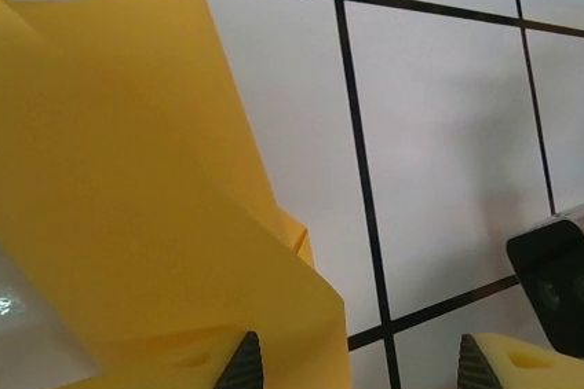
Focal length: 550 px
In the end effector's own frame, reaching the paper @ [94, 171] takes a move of 2 inches to the left, 1 inch up and 1 inch forward.
